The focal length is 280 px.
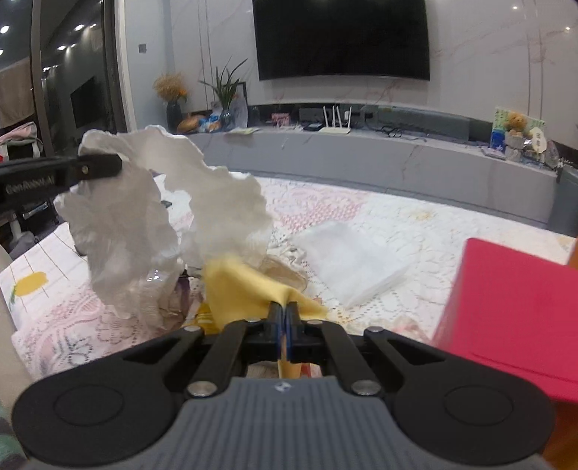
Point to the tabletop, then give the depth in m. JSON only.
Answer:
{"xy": [420, 229], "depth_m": 0.393}

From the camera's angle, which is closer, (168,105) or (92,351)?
(92,351)

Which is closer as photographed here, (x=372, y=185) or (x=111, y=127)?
(x=372, y=185)

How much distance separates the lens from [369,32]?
129.0 cm

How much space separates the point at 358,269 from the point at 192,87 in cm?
248.6

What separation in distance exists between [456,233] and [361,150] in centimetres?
128.3

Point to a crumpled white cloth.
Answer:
(140, 214)

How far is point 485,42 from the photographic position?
1.026 metres

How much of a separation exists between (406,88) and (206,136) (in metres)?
1.505

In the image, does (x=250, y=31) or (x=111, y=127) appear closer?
(x=250, y=31)

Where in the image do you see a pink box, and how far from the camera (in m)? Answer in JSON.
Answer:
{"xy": [520, 311], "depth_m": 0.101}

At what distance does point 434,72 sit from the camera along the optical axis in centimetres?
130.1

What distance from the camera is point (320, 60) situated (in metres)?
1.527

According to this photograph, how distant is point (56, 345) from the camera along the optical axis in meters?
0.222

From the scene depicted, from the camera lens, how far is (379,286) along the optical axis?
0.969 ft

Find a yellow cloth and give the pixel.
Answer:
[241, 285]

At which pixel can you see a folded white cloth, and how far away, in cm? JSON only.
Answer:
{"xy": [349, 259], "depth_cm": 34.1}

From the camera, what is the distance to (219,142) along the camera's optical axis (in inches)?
79.28

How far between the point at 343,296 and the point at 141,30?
2.827m

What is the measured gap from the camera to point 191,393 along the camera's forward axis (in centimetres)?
5.3

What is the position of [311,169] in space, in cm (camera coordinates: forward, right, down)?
(177.1, 14.5, -42.0)

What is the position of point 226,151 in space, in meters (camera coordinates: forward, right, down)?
(2.028, -0.471, -0.631)
